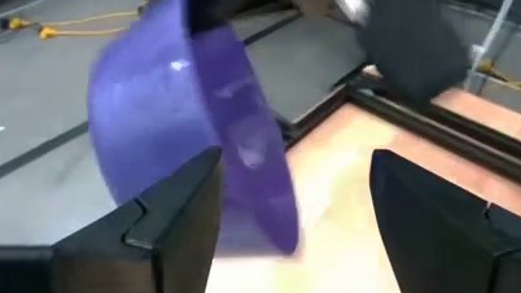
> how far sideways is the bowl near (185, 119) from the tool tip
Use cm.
Probably 3.3 cm left.
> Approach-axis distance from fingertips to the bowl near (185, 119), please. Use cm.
Estimated 2.3 cm.
